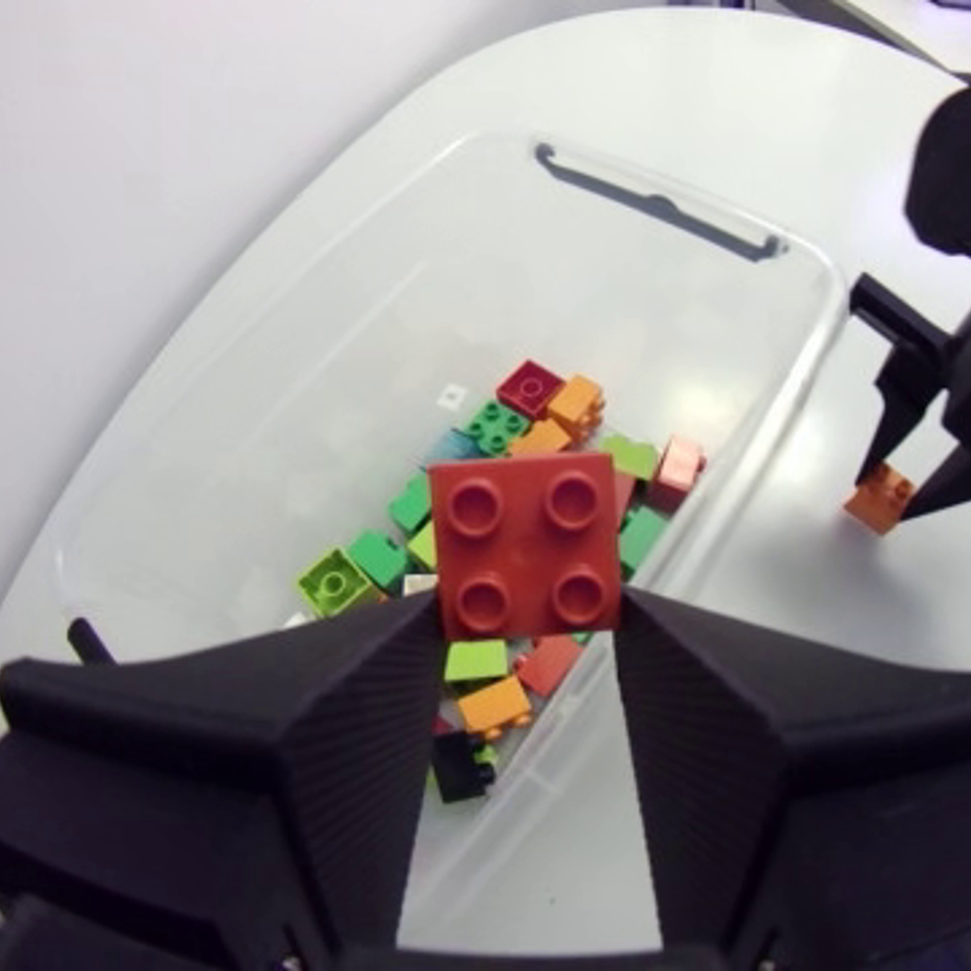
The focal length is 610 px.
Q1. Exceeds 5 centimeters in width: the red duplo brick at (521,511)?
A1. no

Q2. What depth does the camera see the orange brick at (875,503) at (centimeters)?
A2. approx. 30.1 centimeters

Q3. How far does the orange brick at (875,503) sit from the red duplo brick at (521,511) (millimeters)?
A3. approx. 273 millimeters

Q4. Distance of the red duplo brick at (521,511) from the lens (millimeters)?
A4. approx. 108 millimeters

